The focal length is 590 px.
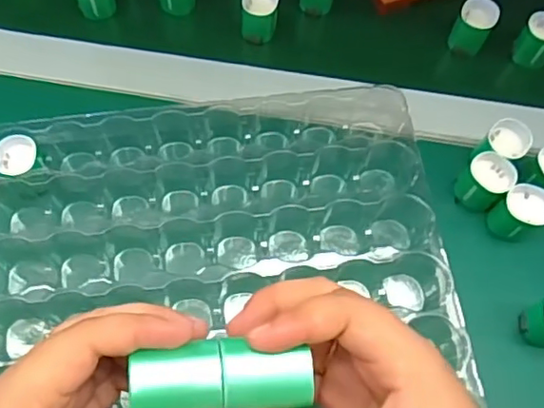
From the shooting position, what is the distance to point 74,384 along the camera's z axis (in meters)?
0.21

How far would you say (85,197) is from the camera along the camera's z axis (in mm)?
406

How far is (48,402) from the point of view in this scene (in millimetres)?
209

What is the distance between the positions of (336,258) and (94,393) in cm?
17.6

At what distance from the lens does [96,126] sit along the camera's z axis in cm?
40.0

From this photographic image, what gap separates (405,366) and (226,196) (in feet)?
0.75

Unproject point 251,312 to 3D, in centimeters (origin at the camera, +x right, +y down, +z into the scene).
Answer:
(-0.9, 4.7, 25.2)

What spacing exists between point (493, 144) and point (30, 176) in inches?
12.60

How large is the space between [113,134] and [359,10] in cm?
26.1

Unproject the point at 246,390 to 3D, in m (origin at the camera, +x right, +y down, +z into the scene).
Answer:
(-0.010, 0.073, 0.229)

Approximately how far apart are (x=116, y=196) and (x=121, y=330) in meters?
0.20

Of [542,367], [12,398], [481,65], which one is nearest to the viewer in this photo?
[12,398]

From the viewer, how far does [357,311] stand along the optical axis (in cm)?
23.0

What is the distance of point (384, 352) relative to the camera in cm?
22.8

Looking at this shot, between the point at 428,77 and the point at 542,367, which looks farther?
the point at 428,77

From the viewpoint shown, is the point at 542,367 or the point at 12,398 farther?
the point at 542,367

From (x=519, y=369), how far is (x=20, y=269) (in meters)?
0.34

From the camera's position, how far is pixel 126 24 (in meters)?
0.54

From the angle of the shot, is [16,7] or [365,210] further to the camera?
[16,7]

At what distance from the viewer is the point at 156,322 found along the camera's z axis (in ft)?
0.74

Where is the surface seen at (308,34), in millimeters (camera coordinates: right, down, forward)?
(33, -157, 544)

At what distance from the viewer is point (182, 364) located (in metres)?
0.23

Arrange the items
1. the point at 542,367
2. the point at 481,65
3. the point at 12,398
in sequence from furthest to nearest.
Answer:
the point at 481,65 → the point at 542,367 → the point at 12,398
